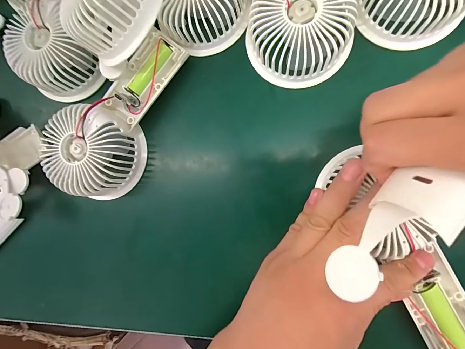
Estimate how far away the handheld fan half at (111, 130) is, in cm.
23.2
